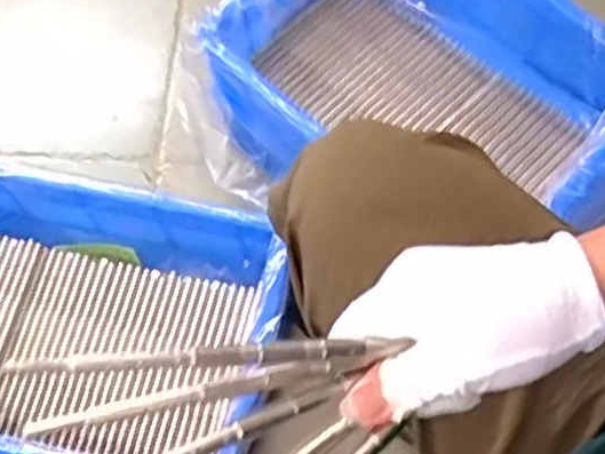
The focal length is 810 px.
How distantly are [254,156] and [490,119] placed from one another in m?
0.27

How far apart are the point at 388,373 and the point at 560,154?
23.59 inches

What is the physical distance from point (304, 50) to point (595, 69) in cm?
31.8

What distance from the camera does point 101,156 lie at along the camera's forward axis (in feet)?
3.41

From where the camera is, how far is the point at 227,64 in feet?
2.71

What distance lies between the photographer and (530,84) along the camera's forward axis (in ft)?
3.08

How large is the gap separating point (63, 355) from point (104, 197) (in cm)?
17.7

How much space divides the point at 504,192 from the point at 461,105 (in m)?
0.41

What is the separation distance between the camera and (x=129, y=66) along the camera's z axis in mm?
1081

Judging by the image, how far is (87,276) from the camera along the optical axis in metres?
0.90

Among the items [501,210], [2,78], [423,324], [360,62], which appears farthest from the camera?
[2,78]

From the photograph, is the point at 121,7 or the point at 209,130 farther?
the point at 121,7

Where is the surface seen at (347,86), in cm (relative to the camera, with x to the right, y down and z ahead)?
(5.0, -15.8, 91.3)

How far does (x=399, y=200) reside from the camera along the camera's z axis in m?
0.47

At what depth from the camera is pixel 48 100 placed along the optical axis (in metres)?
1.06

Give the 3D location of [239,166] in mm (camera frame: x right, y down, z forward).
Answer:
(-72, -69, 932)

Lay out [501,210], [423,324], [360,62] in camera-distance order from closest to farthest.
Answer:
[423,324] < [501,210] < [360,62]

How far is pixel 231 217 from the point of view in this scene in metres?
0.88

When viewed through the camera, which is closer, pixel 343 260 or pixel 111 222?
pixel 343 260

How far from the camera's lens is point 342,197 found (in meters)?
0.48

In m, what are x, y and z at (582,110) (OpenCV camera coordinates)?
(0.312, -0.130, 0.904)

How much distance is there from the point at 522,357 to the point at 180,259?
2.191ft
